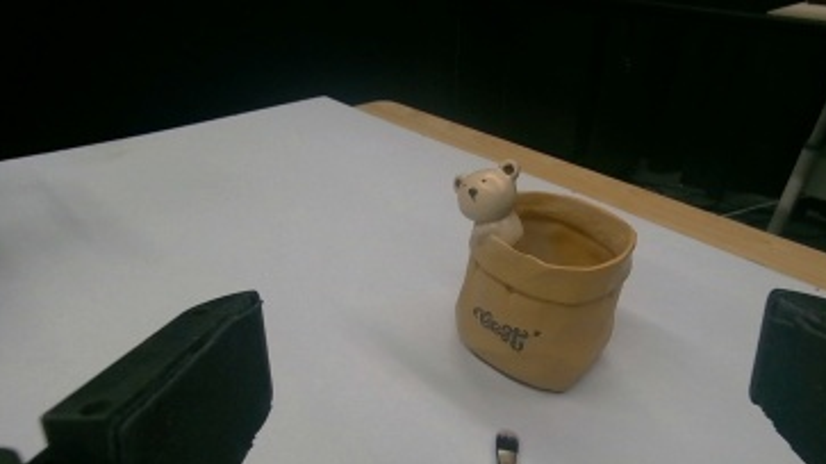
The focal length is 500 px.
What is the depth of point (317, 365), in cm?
26.5
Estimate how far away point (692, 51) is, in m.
1.799
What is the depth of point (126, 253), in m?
0.341
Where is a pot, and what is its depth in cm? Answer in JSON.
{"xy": [542, 294], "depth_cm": 21.9}
